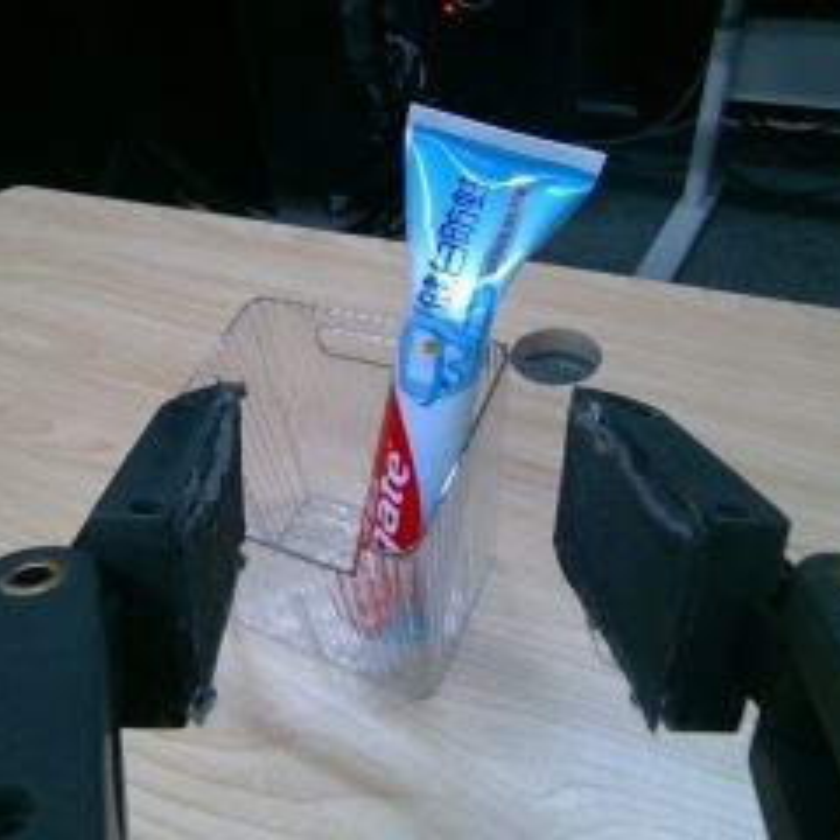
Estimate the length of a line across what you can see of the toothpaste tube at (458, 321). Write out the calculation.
Actual size ≈ 17.0 cm
Opposite edges: (376, 635), (508, 130)
Size in the image = √((508 - 376)² + (635 - 130)²) = 522 px
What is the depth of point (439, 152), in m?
0.23
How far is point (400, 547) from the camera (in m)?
0.26
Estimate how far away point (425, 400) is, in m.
0.24
